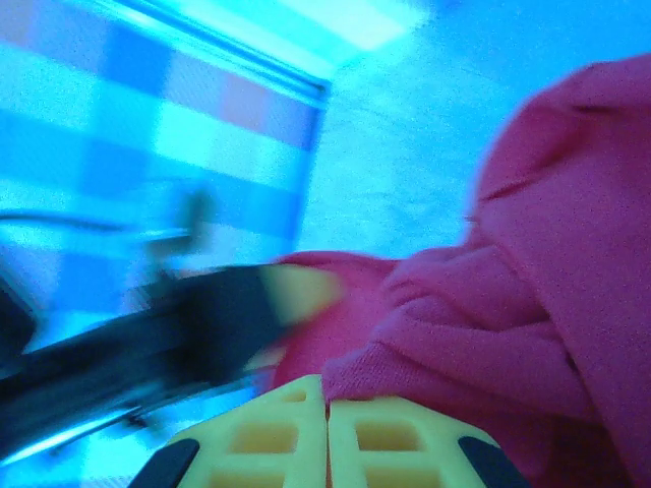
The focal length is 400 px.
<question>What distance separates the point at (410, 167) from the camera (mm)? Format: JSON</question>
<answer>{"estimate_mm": 478}</answer>
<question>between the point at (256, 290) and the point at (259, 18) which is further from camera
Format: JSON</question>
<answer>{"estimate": "point at (259, 18)"}</answer>
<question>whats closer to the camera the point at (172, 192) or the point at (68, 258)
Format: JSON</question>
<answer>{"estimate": "point at (172, 192)"}</answer>
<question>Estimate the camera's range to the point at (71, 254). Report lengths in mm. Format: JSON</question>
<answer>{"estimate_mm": 581}</answer>
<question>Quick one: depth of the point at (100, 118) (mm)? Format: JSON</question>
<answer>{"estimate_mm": 586}</answer>
